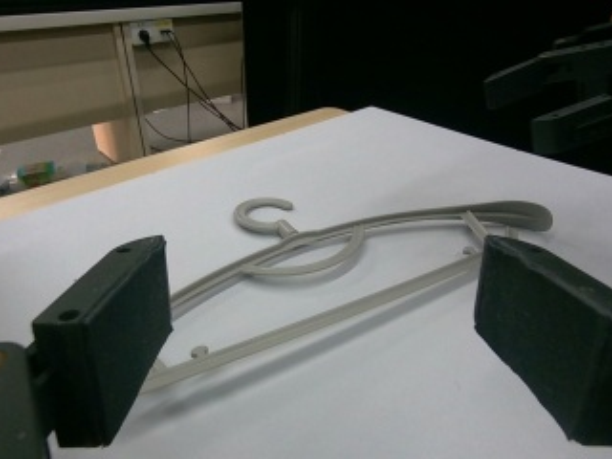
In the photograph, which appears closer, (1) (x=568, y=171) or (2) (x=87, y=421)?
(2) (x=87, y=421)

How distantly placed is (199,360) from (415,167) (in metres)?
0.367

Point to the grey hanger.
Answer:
[335, 259]

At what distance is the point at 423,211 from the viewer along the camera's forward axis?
39.2 cm

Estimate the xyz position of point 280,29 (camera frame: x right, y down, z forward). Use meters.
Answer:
(-0.090, -0.688, 1.419)

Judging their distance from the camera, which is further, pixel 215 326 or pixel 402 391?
pixel 215 326

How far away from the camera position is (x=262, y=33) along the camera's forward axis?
141.8 cm

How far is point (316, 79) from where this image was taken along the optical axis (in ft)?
4.899

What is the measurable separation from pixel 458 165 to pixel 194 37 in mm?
1530

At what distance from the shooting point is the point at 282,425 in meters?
0.226

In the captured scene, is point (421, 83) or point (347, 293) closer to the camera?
point (347, 293)

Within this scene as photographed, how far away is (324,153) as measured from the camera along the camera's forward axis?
0.539 metres

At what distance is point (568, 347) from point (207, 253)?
0.309 meters

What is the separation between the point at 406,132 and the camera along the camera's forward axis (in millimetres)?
600

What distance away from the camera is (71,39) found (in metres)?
1.425

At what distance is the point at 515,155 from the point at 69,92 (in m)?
1.554

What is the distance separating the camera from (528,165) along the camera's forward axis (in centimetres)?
51.0

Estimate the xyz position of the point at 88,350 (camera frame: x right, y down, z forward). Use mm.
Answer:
(-35, 19, 65)
